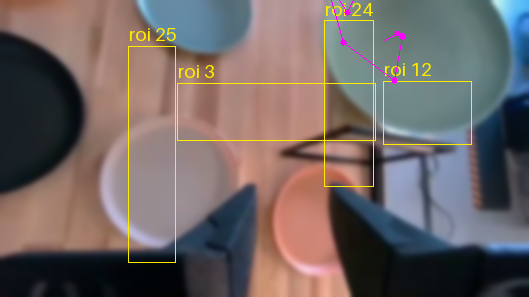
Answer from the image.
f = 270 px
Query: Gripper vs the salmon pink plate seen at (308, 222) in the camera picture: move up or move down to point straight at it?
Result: down
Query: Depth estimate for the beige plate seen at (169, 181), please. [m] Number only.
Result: 0.391
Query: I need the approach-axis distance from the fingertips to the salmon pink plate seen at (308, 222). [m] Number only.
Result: 0.303
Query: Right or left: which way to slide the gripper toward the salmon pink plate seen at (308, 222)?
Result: right
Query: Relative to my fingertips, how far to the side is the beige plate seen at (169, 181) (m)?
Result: left 0.157
